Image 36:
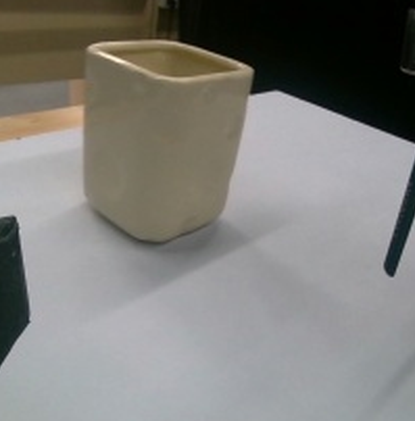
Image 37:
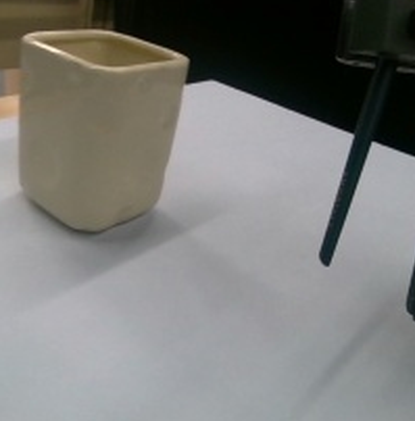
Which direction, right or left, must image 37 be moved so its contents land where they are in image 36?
right
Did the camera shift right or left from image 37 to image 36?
left
